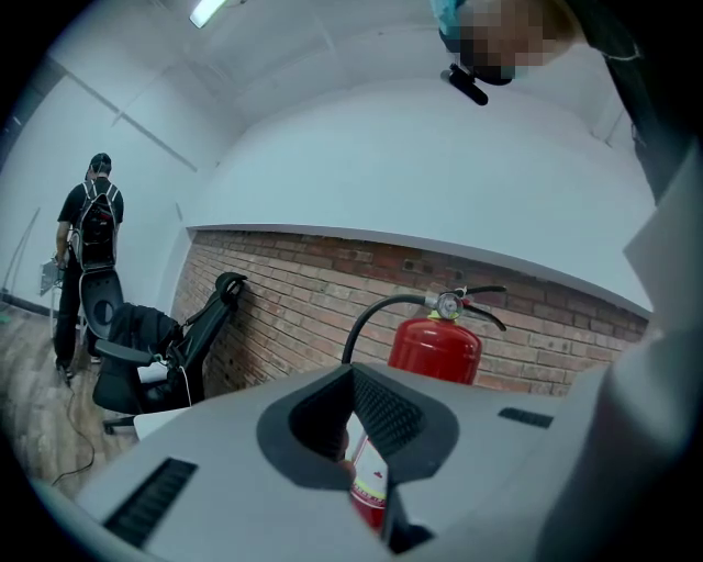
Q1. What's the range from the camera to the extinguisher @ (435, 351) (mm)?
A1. It's 180 millimeters away.

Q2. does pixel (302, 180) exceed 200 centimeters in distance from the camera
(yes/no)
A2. No

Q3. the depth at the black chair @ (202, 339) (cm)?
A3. It's roughly 56.0 centimeters from the lens.

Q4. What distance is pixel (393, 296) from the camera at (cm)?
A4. Roughly 25.0 centimeters.

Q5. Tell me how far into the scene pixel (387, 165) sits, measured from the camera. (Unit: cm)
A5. Roughly 63.1 centimeters.

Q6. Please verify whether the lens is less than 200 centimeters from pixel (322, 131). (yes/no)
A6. Yes

